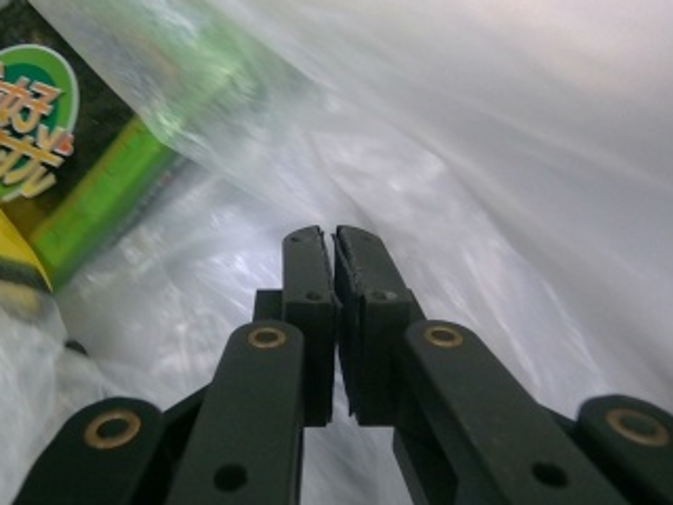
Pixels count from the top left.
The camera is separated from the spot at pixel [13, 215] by 4 in.
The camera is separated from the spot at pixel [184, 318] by 4 in.
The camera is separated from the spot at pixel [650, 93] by 4 in.
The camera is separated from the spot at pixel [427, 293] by 4 in.
